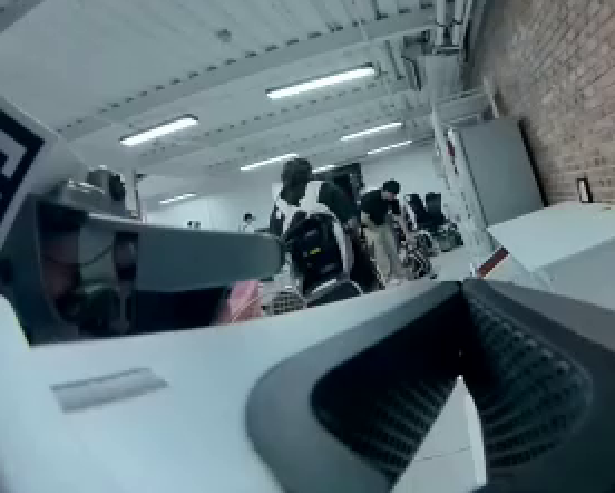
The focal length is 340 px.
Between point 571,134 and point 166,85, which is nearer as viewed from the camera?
point 571,134

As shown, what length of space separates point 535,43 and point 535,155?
954mm

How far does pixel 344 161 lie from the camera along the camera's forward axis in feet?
13.735

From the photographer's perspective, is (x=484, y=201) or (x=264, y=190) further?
(x=264, y=190)

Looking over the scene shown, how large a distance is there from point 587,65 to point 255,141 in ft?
13.315

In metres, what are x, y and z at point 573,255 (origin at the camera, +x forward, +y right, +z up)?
(0.880, 0.816, -0.093)

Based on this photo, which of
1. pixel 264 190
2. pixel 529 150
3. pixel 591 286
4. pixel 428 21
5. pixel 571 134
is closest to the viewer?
pixel 591 286

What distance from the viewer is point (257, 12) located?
8.312ft

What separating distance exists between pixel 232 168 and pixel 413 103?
251.2cm

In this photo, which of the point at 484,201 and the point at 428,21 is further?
the point at 428,21

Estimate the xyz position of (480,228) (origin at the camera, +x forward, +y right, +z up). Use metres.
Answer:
(2.360, 1.263, 0.073)

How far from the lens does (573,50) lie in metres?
0.996

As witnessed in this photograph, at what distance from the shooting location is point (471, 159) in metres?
2.212

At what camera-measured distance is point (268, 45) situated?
3.114 meters

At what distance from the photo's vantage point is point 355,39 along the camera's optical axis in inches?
112.87

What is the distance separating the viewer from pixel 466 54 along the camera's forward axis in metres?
2.999

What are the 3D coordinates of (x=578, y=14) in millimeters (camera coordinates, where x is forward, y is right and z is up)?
(836, 1069, 922)

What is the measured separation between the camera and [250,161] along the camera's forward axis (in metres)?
4.564

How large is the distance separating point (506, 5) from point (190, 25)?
2611 mm

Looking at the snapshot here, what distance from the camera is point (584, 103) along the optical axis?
1092 mm

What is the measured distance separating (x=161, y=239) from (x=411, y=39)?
380.9 cm

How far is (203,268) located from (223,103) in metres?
4.193

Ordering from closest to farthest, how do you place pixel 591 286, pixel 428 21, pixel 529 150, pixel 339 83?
pixel 591 286 → pixel 529 150 → pixel 428 21 → pixel 339 83
